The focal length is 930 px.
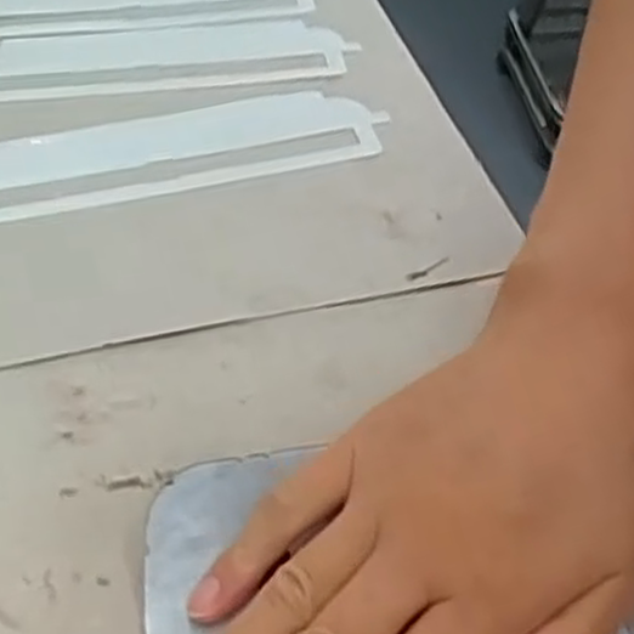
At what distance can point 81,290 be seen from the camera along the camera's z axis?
1.113 ft

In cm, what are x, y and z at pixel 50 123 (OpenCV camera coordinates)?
(-11.8, -8.5, 40.2)

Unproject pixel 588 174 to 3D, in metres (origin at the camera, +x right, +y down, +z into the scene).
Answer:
(0.086, -0.046, 0.301)

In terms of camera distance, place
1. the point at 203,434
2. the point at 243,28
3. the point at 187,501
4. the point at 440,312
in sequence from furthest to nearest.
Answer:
the point at 243,28 → the point at 440,312 → the point at 203,434 → the point at 187,501

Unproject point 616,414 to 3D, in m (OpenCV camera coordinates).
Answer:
(0.080, 0.026, 0.257)

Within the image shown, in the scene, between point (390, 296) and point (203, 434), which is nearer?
point (203, 434)

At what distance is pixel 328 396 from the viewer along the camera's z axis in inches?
12.57

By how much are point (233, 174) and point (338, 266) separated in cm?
6.5

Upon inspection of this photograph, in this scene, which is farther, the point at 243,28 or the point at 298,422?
the point at 243,28

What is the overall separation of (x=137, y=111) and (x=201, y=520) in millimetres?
206

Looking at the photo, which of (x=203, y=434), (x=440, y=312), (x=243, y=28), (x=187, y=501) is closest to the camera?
(x=187, y=501)

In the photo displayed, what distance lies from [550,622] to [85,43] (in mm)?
336

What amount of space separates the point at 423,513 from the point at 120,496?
97mm

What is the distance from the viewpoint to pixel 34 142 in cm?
39.1

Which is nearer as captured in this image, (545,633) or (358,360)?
(545,633)

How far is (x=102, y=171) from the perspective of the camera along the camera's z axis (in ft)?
1.25

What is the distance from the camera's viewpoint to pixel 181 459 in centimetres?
30.2

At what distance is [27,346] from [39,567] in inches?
3.18

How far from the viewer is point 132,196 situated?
0.37 metres

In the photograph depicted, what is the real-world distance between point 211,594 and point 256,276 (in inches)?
5.02

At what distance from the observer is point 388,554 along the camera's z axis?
25.0 centimetres

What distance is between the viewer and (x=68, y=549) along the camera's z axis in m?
0.28

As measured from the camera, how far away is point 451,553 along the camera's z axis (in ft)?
0.81
